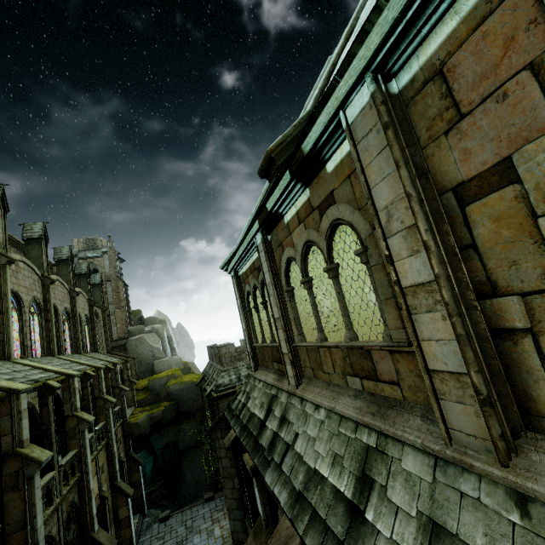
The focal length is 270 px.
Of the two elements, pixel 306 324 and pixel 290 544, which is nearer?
pixel 290 544

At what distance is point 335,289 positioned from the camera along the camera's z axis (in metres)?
4.45

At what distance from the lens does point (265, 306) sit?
26.3 feet

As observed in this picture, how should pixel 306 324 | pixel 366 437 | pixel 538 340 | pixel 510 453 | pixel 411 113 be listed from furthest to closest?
pixel 306 324 → pixel 366 437 → pixel 411 113 → pixel 510 453 → pixel 538 340

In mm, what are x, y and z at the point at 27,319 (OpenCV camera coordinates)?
(-17126, 3306, 19062)

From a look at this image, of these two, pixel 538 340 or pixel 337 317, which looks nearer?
pixel 538 340

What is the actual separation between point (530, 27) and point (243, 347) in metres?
39.6

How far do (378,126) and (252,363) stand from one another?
877 cm

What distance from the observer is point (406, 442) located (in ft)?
10.2

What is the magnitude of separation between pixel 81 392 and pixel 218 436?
547 inches

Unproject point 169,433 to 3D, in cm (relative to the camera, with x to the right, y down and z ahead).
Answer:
(-1178, 1838, 3103)

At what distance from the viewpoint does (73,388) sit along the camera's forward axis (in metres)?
16.2

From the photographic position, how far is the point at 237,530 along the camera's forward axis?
9.95m

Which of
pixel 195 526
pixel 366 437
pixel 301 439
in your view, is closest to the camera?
pixel 366 437

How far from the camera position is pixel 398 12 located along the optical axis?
2.39 meters

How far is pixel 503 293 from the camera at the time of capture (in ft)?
7.21

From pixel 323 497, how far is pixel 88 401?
20.8 meters

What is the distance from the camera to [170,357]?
4169cm

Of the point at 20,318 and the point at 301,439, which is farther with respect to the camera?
the point at 20,318

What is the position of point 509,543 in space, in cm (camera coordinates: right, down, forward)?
(174, 199, 200)

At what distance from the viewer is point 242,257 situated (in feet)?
29.3

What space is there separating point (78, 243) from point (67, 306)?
21566mm

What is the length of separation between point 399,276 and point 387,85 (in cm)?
201
